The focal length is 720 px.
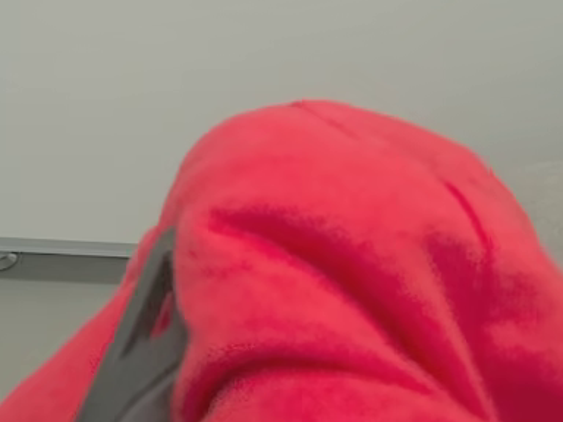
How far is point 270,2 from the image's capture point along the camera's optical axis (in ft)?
2.218

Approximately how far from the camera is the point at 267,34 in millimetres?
696

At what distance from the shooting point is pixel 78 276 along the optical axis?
0.898 m

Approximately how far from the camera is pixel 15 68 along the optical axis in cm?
71.4

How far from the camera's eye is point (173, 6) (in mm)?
678

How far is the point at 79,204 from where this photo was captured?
2.662 feet

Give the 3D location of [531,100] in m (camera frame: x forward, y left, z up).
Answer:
(0.737, -0.244, 0.111)

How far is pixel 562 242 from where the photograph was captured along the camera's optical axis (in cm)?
40.4

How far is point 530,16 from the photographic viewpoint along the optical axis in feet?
2.255

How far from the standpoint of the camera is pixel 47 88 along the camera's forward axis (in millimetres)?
726
